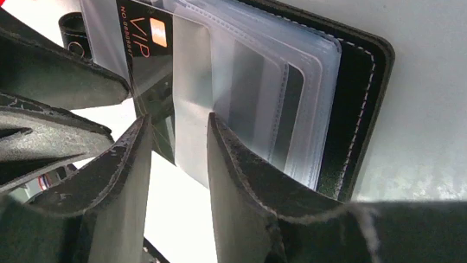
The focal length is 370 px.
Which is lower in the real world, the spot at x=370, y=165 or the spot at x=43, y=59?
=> The spot at x=370, y=165.
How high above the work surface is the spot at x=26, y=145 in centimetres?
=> 6.8 cm.
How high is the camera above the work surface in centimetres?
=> 9.3 cm.
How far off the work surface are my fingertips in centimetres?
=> 2.1 cm.
